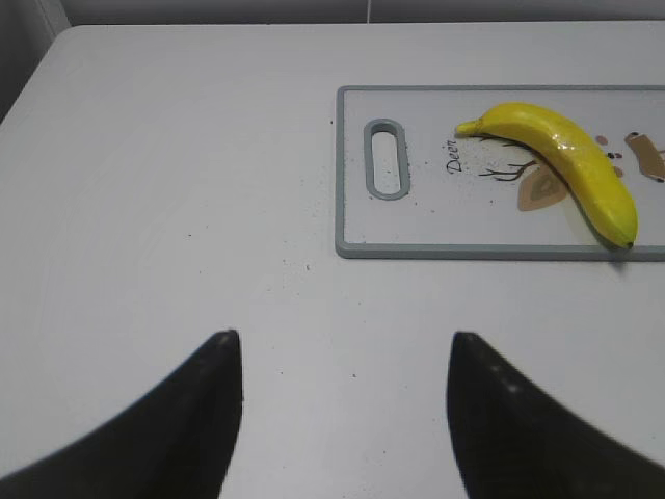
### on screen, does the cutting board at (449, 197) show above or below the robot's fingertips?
above

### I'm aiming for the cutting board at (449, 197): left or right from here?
right

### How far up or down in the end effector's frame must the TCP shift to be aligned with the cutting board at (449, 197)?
0.055 meters down

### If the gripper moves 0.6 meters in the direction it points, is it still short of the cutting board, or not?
no

